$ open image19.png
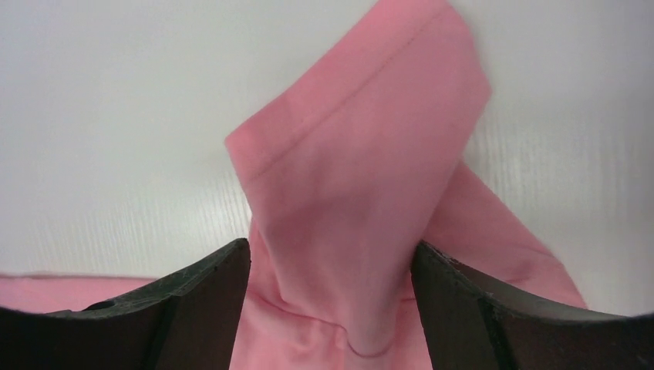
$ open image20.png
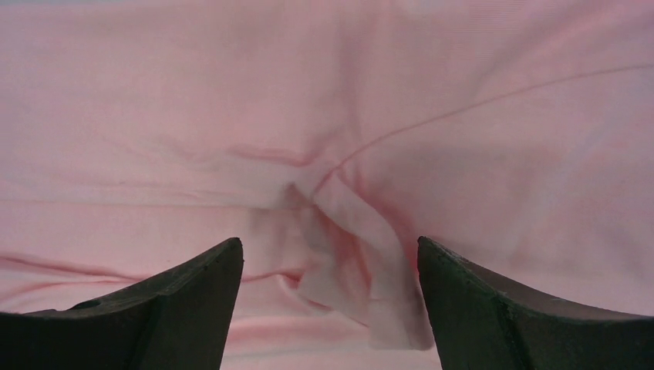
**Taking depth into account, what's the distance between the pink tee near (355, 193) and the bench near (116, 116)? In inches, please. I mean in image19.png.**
6

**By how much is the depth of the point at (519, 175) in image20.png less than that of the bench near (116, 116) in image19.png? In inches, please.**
2

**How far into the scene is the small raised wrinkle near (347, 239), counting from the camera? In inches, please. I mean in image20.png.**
7

